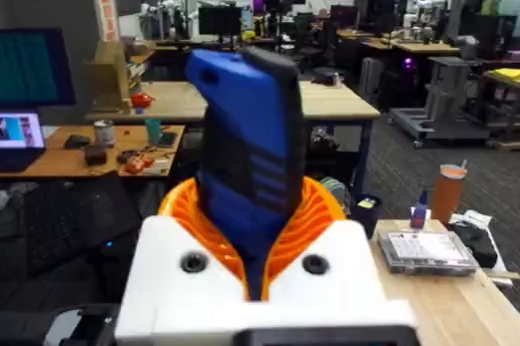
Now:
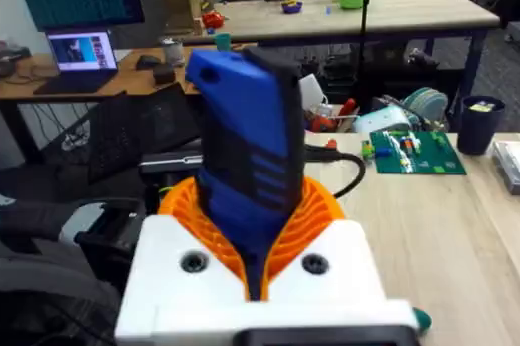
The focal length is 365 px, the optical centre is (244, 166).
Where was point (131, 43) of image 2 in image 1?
[57, 118]
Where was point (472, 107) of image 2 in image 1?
[360, 203]
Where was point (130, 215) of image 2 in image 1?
[105, 320]
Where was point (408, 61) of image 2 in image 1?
[314, 141]
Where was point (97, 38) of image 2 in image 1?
[25, 119]
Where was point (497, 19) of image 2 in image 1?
[378, 113]
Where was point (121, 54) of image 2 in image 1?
[48, 131]
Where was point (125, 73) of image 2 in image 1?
[53, 152]
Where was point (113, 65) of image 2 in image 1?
[41, 144]
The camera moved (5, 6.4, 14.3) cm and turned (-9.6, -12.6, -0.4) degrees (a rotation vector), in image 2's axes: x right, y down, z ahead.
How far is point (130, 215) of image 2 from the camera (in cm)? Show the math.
Match in image 1: (105, 320)
Lens distortion: small
Without the rotation = (105, 320) rotated by (9.6, 12.6, 0.4) degrees = (195, 245)
Parallax in x = 195 − 130 = 65 px
Pixels from centre = 195 − 244 = -49 px
Depth = (focal length × move right − pixels from centre × move ahead) ÷ parallax = (365 × 5 − (-49) × 14.3) ÷ 65 = (1825 − (-700.7)) ÷ 65 = 2525.7 ÷ 65 = 38.9 cm
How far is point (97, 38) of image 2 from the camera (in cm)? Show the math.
Match in image 1: (25, 119)
Lens distortion: small
Without the rotation = (25, 119) rotated by (9.6, 12.6, 0.4) degrees = (118, 61)
Parallax in y = 61 − 38 = 23 px
Pixels from centre = 61 − 166 = -105 px
Depth = (focal length × move down − pixels from centre × move ahead) ÷ parallax = (365 × 6.4 − (-105) × 14.3) ÷ 23 = (2336 − (-1501.5)) ÷ 23 = 3837.5 ÷ 23 = 166.8 cm
